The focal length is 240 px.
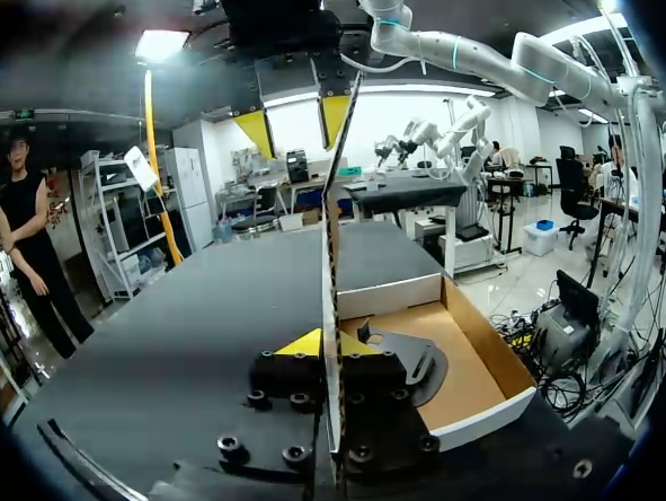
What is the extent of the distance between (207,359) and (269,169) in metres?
4.98

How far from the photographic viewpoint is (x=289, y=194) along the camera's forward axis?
4548 mm

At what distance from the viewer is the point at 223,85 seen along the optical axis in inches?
4.88

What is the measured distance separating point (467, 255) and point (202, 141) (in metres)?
4.94

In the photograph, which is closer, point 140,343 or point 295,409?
point 295,409

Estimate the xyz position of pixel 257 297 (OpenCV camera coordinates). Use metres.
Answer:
(-0.125, 0.078, 0.378)

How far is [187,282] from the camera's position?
487 millimetres

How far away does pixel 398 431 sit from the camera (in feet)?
0.17

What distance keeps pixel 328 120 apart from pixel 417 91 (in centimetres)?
563.6

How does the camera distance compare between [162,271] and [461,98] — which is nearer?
[162,271]

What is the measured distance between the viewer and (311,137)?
454.0 centimetres

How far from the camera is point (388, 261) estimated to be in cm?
43.8

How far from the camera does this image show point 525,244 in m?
1.83

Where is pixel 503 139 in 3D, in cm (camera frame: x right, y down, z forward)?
(441.3, -282.3, 448.7)

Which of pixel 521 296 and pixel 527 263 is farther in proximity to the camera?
pixel 527 263

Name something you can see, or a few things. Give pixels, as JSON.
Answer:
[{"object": "lid", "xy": [329, 343]}]

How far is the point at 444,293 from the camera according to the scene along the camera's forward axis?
269mm

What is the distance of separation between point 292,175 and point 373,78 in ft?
8.79
